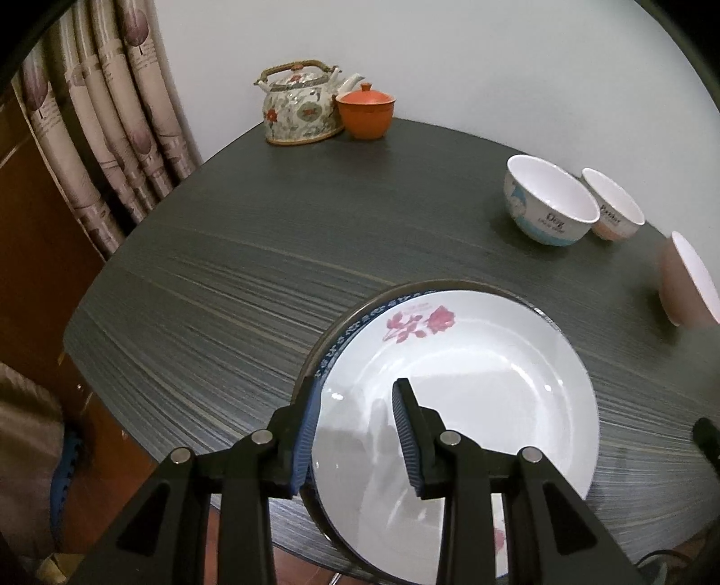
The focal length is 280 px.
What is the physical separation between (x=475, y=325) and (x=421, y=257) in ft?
0.297

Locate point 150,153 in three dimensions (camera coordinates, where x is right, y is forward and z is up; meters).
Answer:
(-0.576, 0.530, 0.437)

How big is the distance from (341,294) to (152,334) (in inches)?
7.02

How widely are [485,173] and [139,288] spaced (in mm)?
452

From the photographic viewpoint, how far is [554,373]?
0.147m

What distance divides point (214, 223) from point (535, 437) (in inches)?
14.13

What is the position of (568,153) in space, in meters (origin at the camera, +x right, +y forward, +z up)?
(0.379, 0.325, 0.275)

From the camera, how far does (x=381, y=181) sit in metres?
0.305

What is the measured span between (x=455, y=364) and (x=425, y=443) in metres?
0.102

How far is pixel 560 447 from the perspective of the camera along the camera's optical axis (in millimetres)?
126

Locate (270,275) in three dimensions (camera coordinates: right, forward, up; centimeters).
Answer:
(-7.3, 23.3, 2.9)

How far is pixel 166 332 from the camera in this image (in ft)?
0.673

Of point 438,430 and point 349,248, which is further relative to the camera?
point 349,248

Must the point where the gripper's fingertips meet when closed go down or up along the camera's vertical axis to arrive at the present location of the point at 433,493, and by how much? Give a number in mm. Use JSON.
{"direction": "down", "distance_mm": 18}

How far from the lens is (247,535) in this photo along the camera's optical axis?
1.67 inches

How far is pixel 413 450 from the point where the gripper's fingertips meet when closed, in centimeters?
5.6

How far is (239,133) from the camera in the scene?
57.5 centimetres

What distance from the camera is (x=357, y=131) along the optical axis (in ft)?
1.155

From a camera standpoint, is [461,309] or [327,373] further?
[461,309]

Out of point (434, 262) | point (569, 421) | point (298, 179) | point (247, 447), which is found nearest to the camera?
point (247, 447)

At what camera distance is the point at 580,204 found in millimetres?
221

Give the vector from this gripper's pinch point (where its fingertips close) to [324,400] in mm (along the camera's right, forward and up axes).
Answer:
(-16, 12, -15)

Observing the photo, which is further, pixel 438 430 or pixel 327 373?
pixel 327 373

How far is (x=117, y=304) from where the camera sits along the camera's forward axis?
0.224 m

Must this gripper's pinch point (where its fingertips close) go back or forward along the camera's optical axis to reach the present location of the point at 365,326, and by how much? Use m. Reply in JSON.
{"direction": "forward", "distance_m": 0.027}

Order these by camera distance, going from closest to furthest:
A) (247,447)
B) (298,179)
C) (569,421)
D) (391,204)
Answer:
(247,447) → (569,421) → (391,204) → (298,179)

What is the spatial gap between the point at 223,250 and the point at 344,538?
26.0cm
